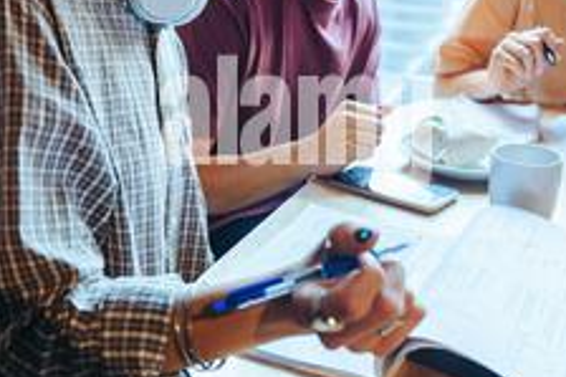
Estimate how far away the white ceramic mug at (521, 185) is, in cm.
94.1
